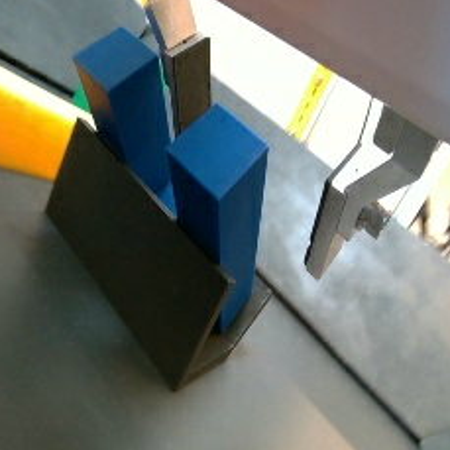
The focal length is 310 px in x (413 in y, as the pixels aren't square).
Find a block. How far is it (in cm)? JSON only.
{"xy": [219, 166], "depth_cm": 12.0}
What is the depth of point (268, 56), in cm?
64.6
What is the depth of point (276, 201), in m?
0.425
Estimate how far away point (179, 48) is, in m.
0.136
